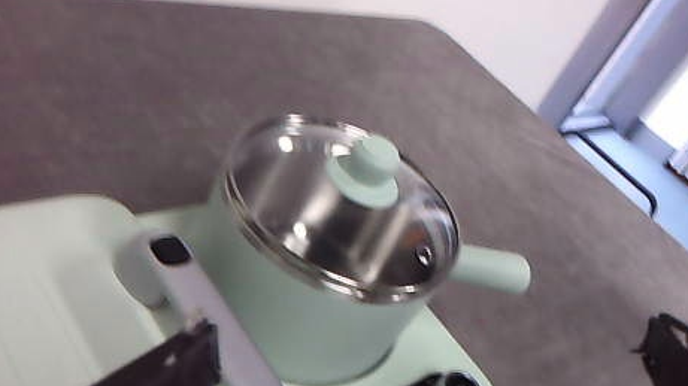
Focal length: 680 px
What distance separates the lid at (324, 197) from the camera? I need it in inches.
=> about 15.6 inches
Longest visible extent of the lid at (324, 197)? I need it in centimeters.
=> about 15.2 centimeters
